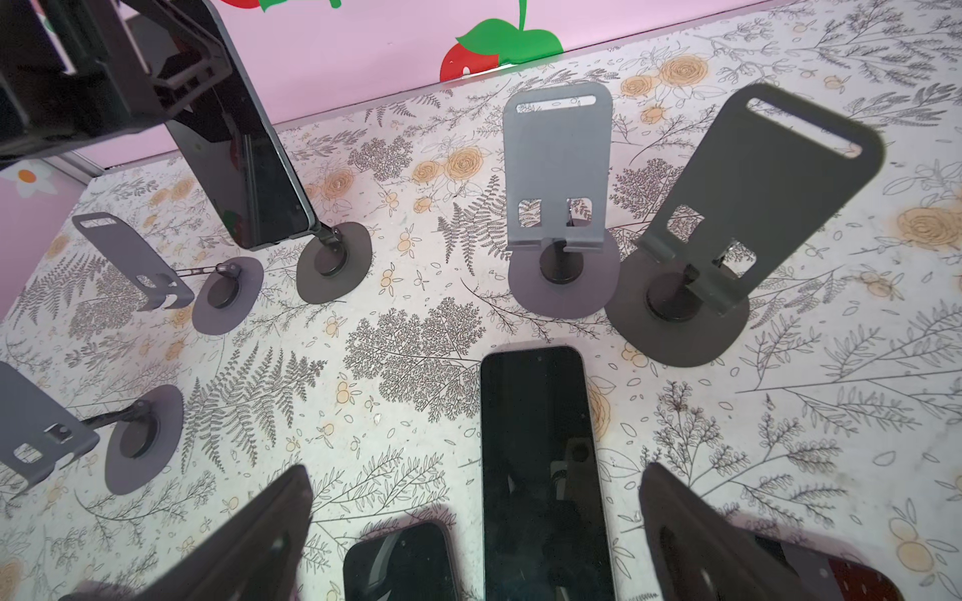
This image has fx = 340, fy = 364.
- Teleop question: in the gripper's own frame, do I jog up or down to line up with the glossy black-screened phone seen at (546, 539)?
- Down
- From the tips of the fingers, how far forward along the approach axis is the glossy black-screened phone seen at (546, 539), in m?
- ~0.051 meters
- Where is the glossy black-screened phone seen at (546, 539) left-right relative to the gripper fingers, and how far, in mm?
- Right by 42 millimeters
